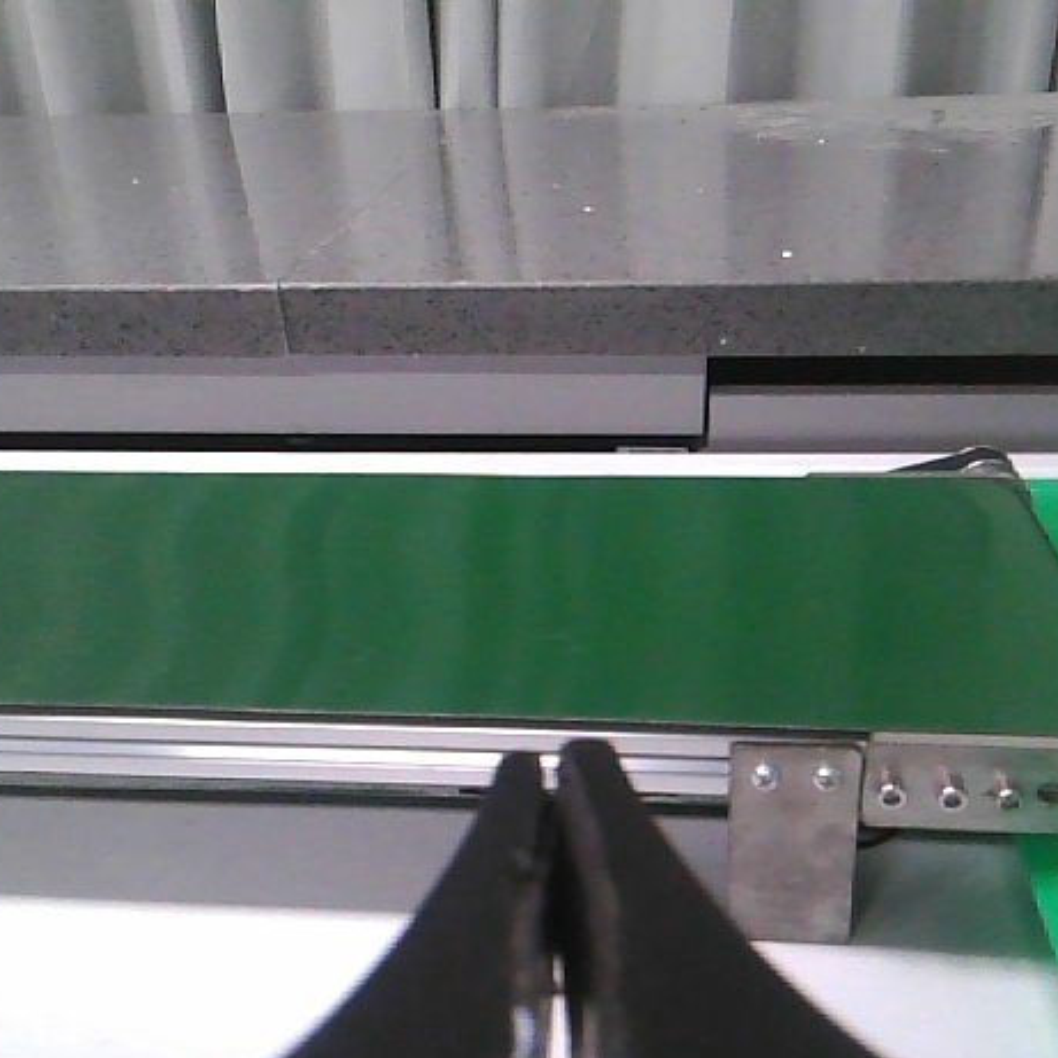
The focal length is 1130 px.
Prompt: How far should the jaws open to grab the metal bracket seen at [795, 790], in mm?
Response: 33 mm

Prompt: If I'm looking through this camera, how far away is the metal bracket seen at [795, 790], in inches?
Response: 11.7 in

